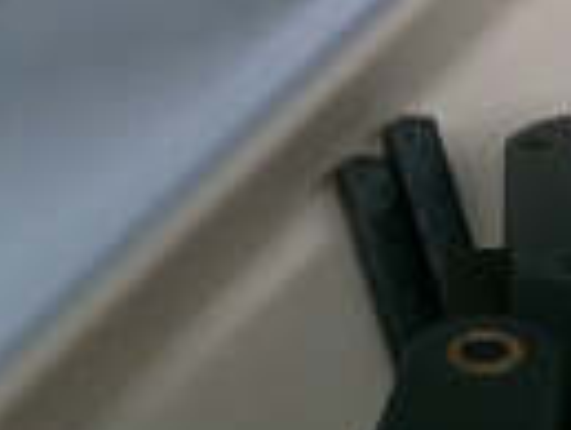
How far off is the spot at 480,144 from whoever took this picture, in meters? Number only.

0.117

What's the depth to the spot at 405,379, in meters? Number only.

0.068

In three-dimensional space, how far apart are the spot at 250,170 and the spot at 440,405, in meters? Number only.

0.052

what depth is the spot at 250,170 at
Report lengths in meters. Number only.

0.111

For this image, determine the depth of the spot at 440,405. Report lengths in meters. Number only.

0.065

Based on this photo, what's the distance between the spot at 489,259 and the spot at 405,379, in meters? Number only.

0.022

